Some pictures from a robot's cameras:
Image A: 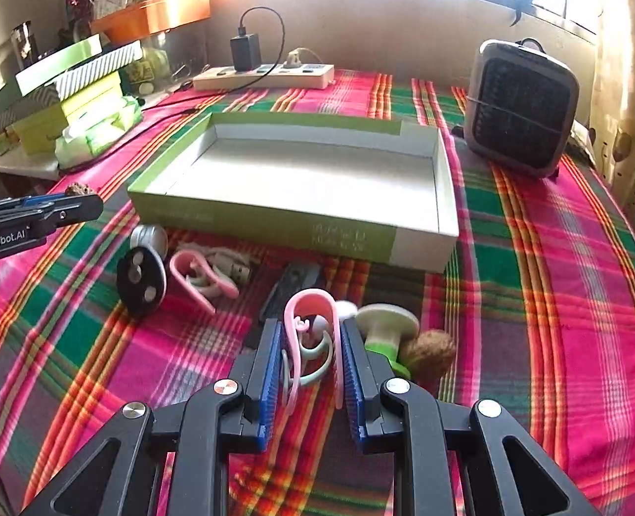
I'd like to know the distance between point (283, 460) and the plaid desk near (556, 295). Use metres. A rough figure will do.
0.21
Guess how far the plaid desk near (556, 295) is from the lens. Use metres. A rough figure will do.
0.17
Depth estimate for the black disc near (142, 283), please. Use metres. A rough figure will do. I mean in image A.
0.17
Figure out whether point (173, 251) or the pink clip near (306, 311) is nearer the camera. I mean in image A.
pink clip near (306, 311)
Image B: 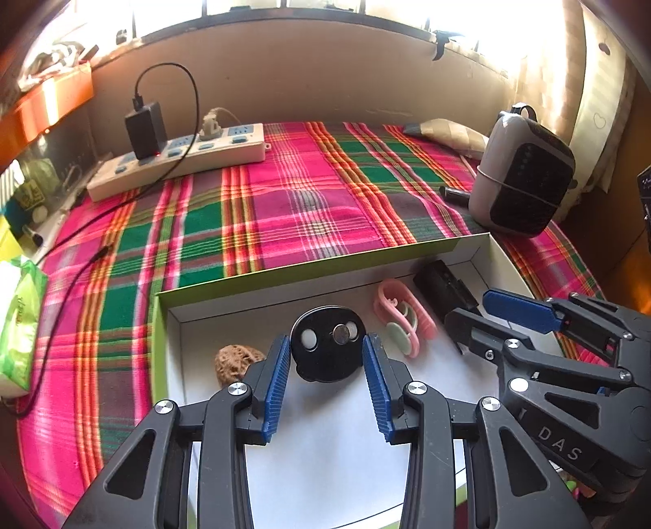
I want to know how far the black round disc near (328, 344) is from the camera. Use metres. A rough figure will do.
0.12
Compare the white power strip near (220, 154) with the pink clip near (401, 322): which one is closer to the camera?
pink clip
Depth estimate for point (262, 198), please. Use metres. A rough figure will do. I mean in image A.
0.24
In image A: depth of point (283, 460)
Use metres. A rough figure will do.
0.12
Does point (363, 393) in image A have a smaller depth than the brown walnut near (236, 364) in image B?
Yes.
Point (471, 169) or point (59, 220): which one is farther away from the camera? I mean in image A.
point (471, 169)
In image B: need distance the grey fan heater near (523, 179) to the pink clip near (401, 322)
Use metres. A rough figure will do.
0.19
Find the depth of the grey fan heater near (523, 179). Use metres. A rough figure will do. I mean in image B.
0.17
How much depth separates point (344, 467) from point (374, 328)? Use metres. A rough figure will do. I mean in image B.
0.05
